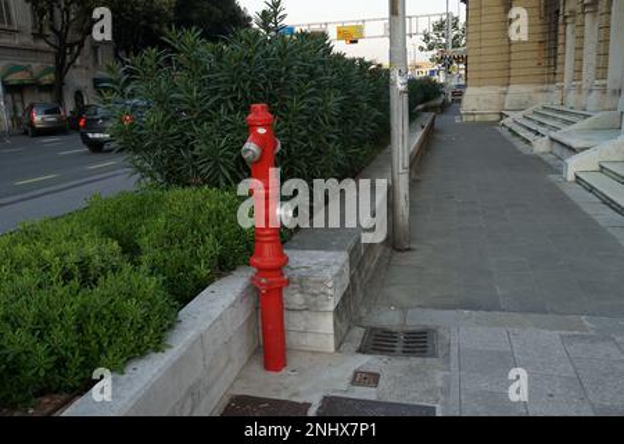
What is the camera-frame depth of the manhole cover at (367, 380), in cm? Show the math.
Edges: (351, 378), (379, 380)
Real size across the line of sight ~ 16.5 cm
Size in the image = sqrt((379 - 351)**2 + (380 - 378)**2) = 28 px
Focal length ~ 590 px
Depth = focal length * real size / size in the image = 590 * 16.5 / 28 = 347.7 cm
